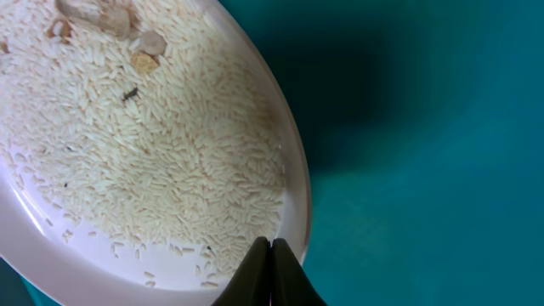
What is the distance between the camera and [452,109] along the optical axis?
0.310 ft

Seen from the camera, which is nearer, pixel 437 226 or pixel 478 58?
pixel 478 58

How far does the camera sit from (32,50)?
0.375 feet

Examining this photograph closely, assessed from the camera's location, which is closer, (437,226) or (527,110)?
(527,110)

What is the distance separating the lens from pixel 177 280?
151 mm

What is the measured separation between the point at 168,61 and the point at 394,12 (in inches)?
3.15

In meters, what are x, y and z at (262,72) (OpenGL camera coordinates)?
(-0.003, 0.028, -0.096)

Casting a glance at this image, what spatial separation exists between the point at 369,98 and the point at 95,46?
0.106 metres

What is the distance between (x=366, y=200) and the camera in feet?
0.375

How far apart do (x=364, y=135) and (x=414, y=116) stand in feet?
0.060

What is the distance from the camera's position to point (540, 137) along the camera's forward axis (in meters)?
0.092

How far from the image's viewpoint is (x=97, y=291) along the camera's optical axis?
160mm

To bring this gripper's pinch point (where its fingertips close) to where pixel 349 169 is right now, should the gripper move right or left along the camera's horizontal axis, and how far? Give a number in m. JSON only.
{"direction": "right", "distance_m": 0.032}

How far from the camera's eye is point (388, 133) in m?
0.102

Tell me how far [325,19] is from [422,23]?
0.101 feet

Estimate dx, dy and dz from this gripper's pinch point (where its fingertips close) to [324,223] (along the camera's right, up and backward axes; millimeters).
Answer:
(25, 3, -28)

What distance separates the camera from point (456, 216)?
0.354 feet

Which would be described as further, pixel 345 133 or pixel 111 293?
pixel 111 293

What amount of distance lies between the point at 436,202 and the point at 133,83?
0.129 m

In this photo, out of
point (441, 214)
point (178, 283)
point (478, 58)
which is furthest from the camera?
point (178, 283)

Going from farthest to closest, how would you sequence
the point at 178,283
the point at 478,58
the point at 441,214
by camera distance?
the point at 178,283 > the point at 441,214 > the point at 478,58

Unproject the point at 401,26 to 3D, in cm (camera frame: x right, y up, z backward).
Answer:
(4.3, 4.0, -8.9)

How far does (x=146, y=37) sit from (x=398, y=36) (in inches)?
3.46

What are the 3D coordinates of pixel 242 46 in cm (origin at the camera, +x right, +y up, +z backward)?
(-0.9, 3.6, -9.4)

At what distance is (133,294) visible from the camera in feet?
0.523

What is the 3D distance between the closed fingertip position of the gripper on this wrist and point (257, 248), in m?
0.014

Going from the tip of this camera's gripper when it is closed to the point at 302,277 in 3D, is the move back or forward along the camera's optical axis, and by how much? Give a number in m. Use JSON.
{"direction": "back", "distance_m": 0.029}
